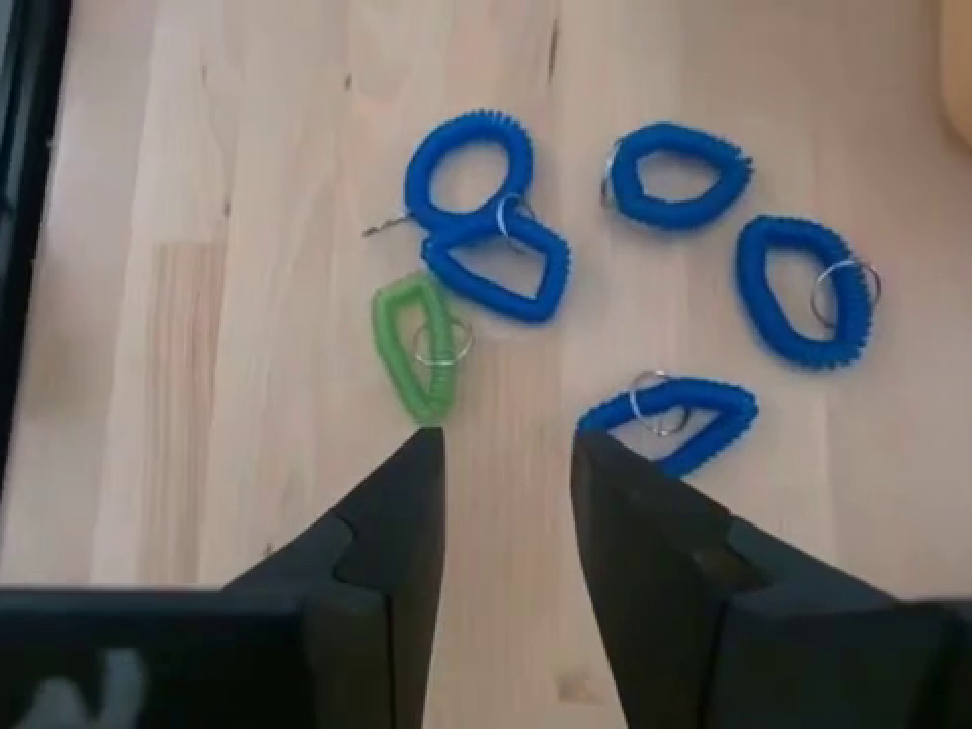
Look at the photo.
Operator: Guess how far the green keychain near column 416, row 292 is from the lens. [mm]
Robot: about 263 mm
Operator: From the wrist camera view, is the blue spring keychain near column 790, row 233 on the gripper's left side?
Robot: no
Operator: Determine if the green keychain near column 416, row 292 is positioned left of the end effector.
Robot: yes
